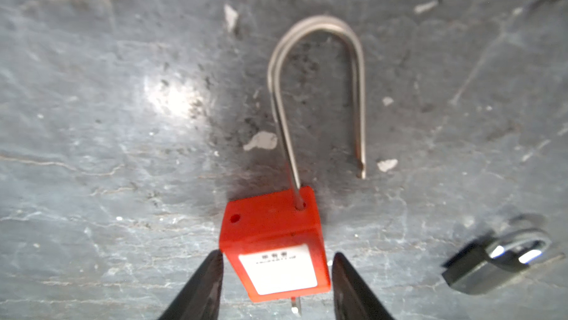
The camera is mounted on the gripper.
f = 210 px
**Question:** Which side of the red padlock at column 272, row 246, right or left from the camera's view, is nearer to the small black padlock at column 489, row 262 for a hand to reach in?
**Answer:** Right.

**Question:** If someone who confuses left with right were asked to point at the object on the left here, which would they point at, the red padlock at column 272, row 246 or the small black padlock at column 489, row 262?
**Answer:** The small black padlock.

